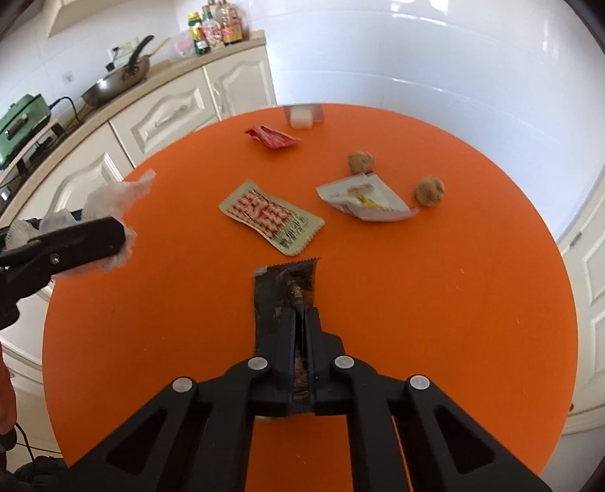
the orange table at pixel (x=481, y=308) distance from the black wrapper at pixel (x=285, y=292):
12.9 centimeters
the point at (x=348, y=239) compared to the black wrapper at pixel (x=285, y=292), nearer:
the black wrapper at pixel (x=285, y=292)
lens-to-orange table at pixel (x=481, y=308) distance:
12.5 centimeters
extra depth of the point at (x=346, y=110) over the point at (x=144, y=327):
17.2 centimeters
